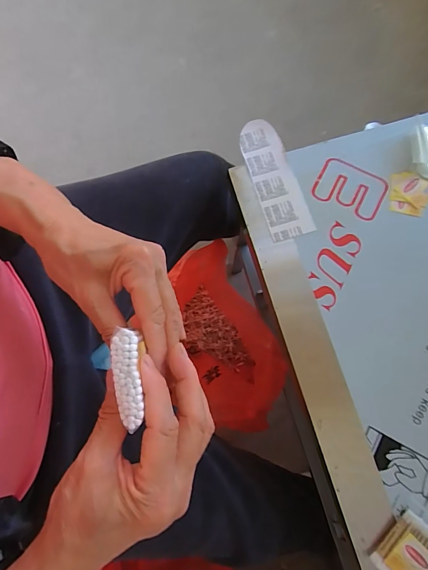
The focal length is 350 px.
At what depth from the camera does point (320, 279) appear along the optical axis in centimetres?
47.4

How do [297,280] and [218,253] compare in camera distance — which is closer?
[297,280]

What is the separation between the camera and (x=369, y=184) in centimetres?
50.6

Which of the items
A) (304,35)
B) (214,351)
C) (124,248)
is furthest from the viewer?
(304,35)

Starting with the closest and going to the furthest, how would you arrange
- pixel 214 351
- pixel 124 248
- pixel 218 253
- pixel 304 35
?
pixel 124 248, pixel 218 253, pixel 214 351, pixel 304 35

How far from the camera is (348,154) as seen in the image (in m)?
0.515

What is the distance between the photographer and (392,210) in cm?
49.7

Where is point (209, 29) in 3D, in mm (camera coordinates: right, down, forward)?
(-17, -822, 1132)

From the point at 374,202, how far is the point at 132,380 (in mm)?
434

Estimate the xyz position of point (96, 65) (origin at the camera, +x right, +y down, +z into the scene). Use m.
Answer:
(-0.365, -0.681, 1.068)

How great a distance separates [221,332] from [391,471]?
1.643 ft

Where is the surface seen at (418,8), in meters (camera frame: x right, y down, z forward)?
(0.634, -0.862, 1.135)

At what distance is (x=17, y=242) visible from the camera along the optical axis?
0.285 meters

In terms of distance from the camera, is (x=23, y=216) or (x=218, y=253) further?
(x=218, y=253)

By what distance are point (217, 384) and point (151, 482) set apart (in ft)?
1.864

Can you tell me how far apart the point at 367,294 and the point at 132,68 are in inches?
39.42

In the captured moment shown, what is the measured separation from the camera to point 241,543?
444 millimetres

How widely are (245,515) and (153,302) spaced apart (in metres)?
0.350

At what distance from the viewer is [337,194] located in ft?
1.648

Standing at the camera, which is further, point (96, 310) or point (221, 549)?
point (221, 549)

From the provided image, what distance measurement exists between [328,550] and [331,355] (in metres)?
0.409

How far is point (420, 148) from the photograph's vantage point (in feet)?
1.625

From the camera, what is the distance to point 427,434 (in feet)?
1.425
